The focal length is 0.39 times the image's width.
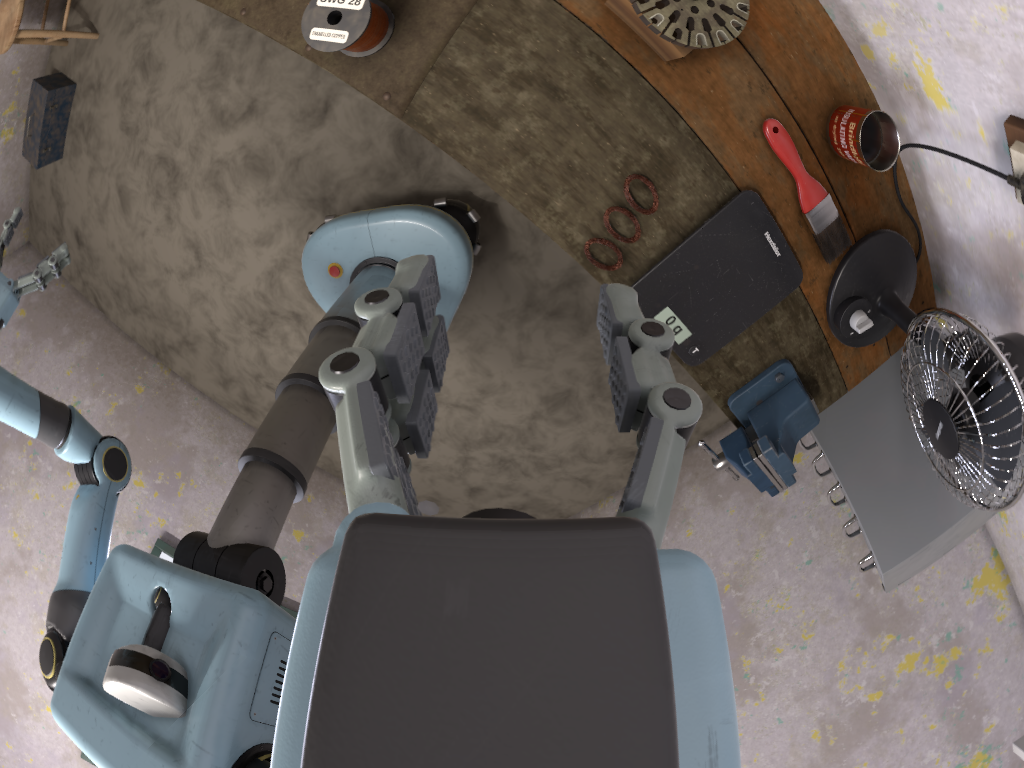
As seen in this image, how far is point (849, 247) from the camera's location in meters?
0.411

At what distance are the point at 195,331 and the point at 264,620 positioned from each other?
175.7 cm

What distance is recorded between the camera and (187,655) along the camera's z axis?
248 mm

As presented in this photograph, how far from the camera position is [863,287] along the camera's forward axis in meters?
0.418

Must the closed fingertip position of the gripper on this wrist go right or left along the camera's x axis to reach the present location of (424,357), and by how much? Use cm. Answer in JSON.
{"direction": "left", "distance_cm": 3.3}

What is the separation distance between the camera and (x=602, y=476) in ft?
6.347

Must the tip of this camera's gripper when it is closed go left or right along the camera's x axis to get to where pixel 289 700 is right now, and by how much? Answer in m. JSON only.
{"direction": "left", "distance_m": 0.034}

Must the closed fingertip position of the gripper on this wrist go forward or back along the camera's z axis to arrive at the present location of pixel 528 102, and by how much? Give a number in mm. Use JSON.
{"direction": "forward", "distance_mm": 209}

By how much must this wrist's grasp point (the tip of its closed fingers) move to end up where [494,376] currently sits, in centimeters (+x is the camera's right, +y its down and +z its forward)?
(-7.1, -0.4, 141.5)

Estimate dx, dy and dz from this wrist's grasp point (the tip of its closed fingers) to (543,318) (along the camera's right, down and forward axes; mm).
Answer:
(107, -204, 1243)

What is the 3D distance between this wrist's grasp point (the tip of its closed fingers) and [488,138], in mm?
339

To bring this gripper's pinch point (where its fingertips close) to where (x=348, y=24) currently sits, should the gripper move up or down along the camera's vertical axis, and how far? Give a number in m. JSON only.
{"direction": "up", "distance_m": 0.301}

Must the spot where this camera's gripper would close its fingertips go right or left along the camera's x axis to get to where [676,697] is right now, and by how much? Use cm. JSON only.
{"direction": "right", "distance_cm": 1.8}

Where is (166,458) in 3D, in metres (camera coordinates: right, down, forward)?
(-1.632, 0.352, 1.378)

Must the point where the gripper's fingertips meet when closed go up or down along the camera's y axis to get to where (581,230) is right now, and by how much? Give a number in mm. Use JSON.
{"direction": "up", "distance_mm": 156}

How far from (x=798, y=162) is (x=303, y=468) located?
2.639 feet

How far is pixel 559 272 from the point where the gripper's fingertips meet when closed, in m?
1.189

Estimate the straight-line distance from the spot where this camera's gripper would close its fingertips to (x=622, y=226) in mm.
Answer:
359

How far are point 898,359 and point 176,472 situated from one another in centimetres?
261.0

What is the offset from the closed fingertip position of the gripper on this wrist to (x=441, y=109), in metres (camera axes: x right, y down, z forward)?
(-0.079, -0.271, 0.215)
